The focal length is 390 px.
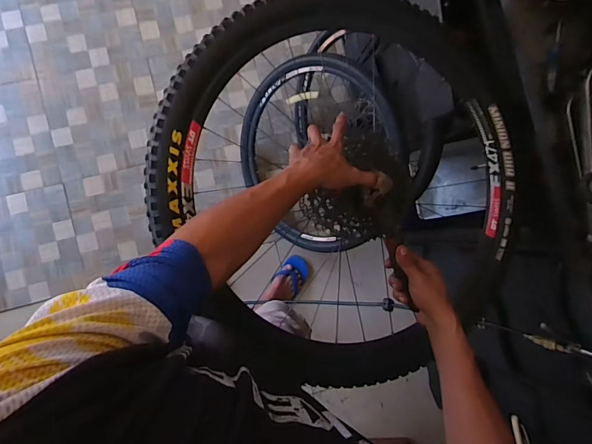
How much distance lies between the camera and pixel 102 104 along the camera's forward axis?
1.437m

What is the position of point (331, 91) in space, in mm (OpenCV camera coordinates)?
(135, -494, 1457)

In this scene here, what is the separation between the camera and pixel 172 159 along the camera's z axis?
0.624 meters

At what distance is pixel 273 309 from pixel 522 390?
634 mm

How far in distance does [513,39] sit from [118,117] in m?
1.302

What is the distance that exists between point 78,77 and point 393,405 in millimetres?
1715

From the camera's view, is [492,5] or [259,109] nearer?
[492,5]

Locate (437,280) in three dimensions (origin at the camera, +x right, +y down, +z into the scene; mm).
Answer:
(223, 92, 614)

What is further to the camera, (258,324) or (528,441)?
(528,441)

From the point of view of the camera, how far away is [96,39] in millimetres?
1441

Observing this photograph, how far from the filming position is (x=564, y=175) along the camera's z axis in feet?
2.256

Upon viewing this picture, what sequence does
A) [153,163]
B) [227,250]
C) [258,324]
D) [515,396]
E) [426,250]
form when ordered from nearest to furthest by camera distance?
1. [227,250]
2. [153,163]
3. [258,324]
4. [515,396]
5. [426,250]

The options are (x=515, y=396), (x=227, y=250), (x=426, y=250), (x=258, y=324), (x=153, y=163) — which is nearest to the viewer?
(x=227, y=250)

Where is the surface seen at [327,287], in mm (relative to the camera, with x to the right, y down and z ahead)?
(116, 243, 1436)

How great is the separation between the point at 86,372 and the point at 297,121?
4.389ft

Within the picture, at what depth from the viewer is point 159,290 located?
0.318 meters

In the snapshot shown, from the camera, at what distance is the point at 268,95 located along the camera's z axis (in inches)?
52.28

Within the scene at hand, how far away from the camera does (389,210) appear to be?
0.656 m

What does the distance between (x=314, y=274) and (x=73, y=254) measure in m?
0.888

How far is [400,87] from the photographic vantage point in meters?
1.162

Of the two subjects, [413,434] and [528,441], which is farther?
[413,434]

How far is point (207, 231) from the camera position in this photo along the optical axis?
1.392ft

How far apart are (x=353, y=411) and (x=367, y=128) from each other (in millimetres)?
1059
